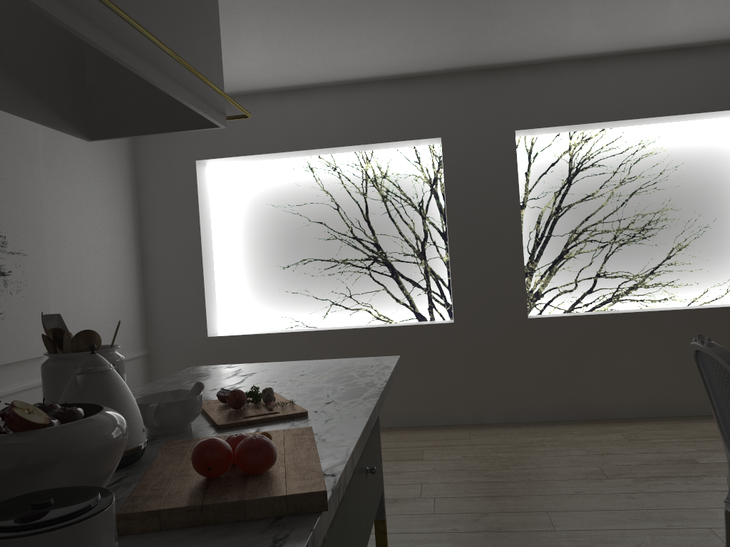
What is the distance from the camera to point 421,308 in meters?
4.72

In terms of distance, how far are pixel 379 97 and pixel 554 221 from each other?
1546 millimetres

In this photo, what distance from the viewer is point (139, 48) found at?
1238 mm

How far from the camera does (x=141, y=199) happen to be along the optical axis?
14.9 feet

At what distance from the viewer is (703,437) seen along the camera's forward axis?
3.58 metres

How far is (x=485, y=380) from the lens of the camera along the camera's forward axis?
4259 mm

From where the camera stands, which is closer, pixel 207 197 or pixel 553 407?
pixel 553 407

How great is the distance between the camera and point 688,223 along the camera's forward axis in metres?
4.48

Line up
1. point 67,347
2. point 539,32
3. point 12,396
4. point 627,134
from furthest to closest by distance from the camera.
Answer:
point 627,134 → point 539,32 → point 12,396 → point 67,347

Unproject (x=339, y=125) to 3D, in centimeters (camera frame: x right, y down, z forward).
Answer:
(-17, -102, 437)

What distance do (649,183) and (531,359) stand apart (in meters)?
1.55

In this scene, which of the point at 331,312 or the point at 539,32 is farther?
the point at 331,312

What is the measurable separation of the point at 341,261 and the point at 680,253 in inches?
96.0

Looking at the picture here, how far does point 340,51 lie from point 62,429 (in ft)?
10.6

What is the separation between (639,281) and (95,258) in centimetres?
370

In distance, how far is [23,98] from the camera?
149 centimetres

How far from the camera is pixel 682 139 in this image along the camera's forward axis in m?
4.48

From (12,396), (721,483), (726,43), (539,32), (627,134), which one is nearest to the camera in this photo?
(721,483)

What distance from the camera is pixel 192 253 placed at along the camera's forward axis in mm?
4506

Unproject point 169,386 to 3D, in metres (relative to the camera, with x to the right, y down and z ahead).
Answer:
(-0.66, 0.38, 2.14)

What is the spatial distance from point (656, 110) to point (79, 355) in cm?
392

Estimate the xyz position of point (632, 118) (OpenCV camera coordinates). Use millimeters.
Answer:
(1749, -1013, 4130)

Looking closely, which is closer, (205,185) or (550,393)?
(550,393)
